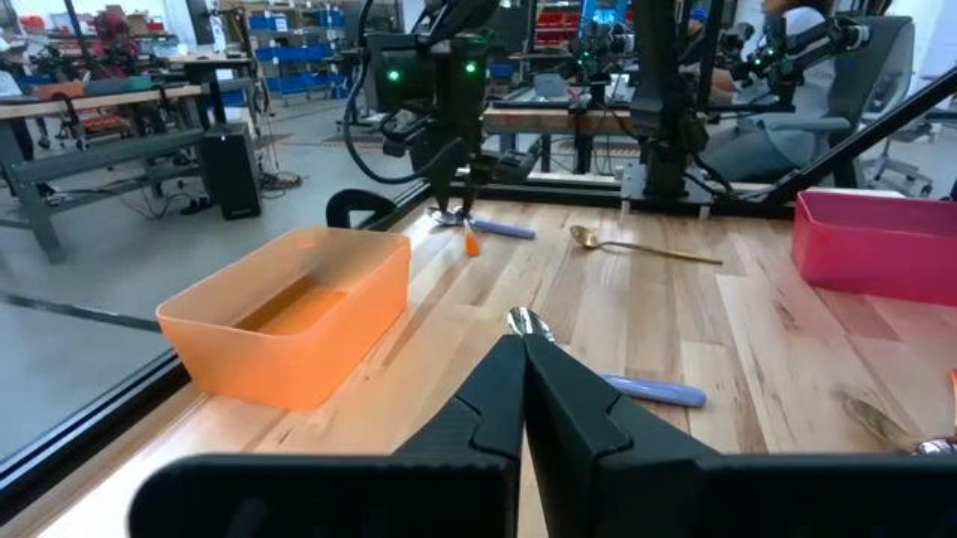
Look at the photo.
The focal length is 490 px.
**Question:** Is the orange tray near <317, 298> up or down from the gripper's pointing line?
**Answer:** down

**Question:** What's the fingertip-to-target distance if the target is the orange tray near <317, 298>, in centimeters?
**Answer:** 41.0 centimeters

